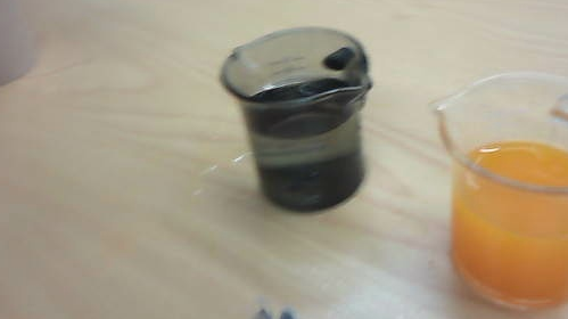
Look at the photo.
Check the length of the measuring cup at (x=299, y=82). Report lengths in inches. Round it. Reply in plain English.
In real life, the measuring cup at (x=299, y=82) is about 3 inches long.
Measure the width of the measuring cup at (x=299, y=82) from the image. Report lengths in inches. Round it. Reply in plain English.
To fit around the measuring cup at (x=299, y=82), the fingers should spread 2 inches.
